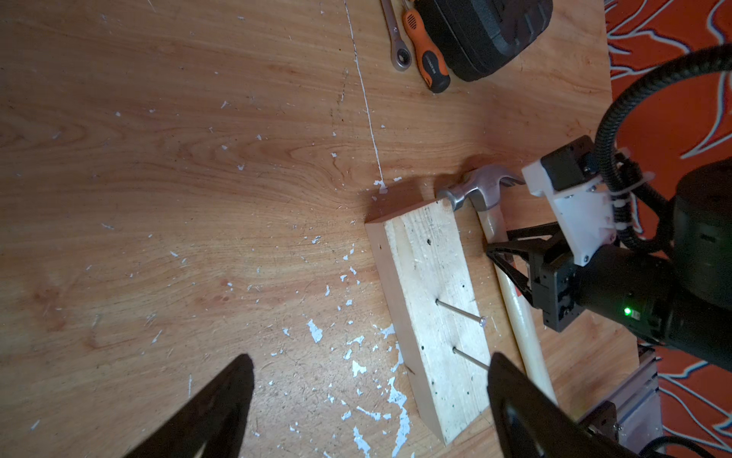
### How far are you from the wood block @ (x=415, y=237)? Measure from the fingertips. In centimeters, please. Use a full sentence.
Measured from the fingertips, the wood block @ (x=415, y=237) is 14.5 centimeters away.

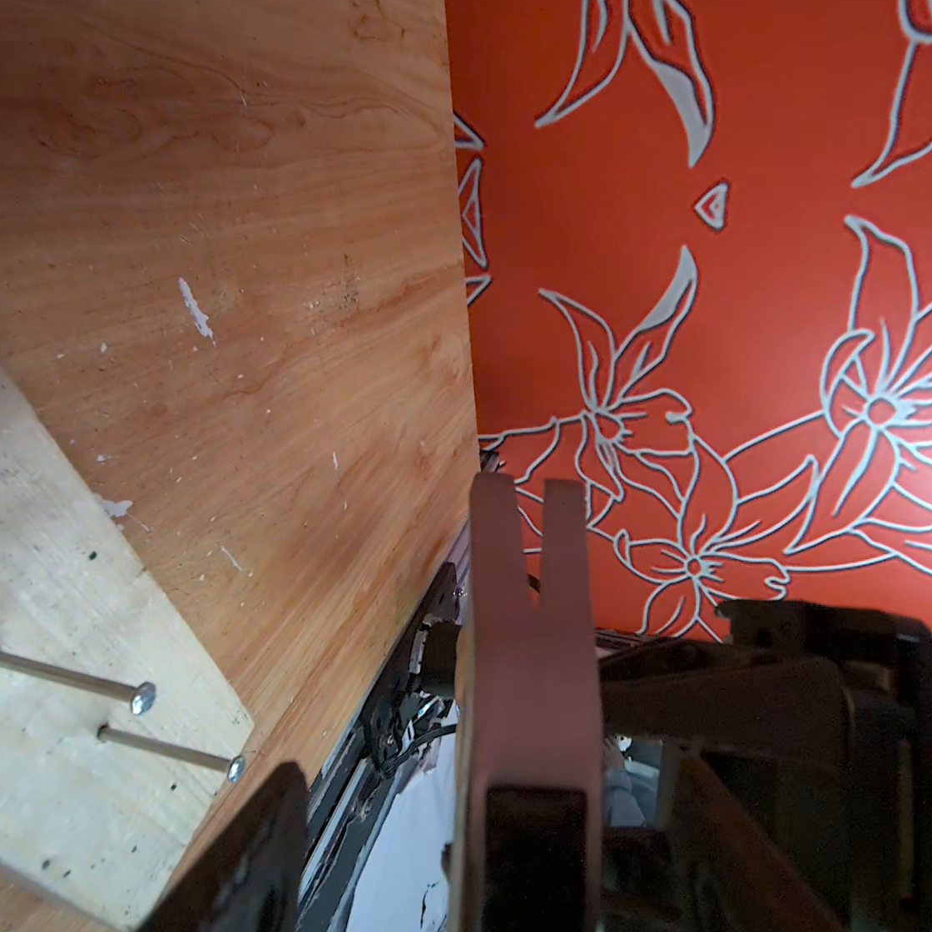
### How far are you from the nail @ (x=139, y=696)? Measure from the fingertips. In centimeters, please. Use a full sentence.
Measured from the fingertips, the nail @ (x=139, y=696) is 9.4 centimeters away.

